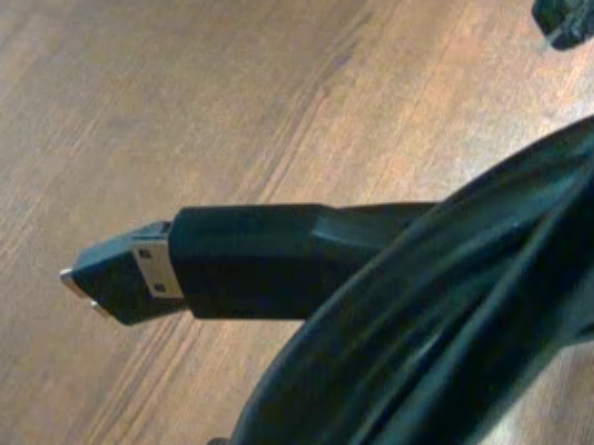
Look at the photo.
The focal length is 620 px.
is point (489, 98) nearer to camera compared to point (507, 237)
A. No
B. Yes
A
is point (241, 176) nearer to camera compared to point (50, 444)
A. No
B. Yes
A
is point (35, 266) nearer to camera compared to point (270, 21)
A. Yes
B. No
A
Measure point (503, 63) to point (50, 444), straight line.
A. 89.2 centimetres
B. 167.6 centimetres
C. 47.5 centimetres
C
